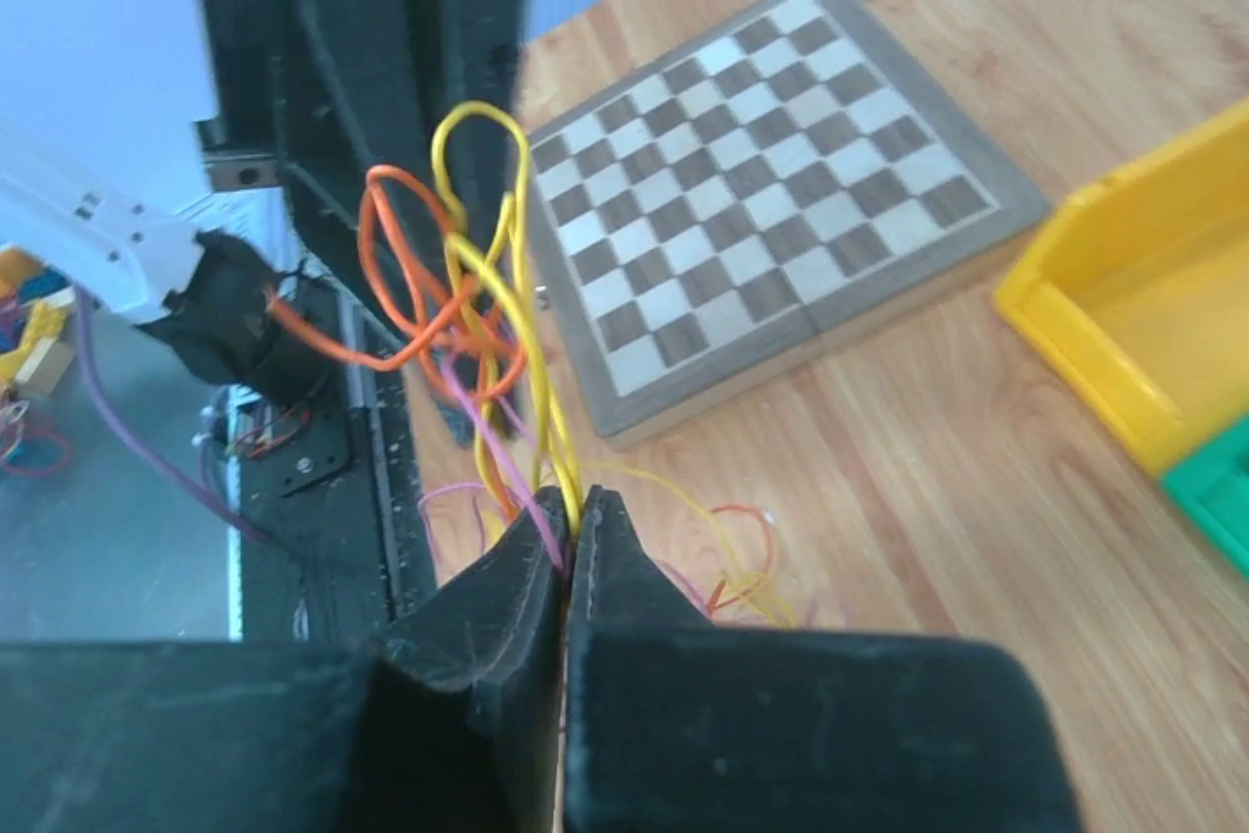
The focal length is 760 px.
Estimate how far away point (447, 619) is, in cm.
8.3
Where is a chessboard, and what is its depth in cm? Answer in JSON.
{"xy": [773, 180], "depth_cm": 49.3}
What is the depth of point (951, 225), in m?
0.432
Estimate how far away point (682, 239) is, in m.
0.502
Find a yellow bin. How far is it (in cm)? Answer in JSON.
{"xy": [1177, 289], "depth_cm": 39.1}
